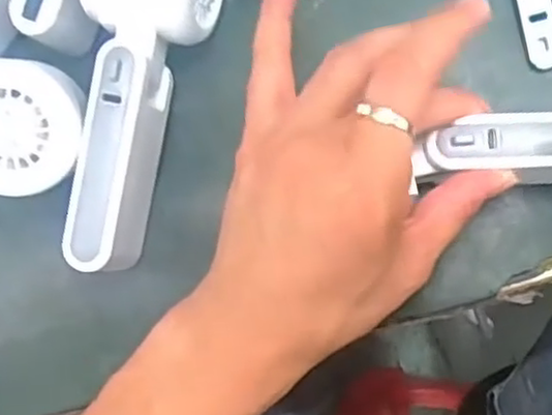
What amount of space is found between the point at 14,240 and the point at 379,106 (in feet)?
0.72

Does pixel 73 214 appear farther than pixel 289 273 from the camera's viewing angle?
Yes

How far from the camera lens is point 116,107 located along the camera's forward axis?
33.1 cm

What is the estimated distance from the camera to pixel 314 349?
0.926ft

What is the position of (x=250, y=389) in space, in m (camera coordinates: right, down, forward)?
(-0.010, 0.071, 0.277)

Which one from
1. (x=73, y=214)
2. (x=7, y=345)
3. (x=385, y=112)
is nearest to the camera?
(x=385, y=112)

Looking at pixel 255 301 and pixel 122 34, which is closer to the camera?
pixel 255 301

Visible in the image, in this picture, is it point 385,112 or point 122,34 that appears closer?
point 385,112

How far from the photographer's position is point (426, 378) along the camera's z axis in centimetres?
99.2

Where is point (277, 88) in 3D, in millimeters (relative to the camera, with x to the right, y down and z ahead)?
(1, -47, 299)

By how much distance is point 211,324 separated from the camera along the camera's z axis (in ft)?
0.92

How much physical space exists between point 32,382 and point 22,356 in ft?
0.05

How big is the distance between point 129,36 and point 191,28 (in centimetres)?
2.8

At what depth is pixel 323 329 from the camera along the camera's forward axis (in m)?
0.28

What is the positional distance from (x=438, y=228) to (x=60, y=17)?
0.658 feet

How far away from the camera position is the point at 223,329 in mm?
279

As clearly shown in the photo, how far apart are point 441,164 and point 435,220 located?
0.094ft

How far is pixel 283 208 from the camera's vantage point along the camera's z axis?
0.862 feet

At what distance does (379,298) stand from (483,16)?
0.366 feet

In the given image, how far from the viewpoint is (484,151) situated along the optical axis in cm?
29.8

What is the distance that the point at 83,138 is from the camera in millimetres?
333

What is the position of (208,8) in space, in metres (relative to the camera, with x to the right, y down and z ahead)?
(-0.031, -0.093, 0.358)

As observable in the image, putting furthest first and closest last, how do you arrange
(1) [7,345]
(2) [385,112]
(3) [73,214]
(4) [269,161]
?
1. (1) [7,345]
2. (3) [73,214]
3. (4) [269,161]
4. (2) [385,112]
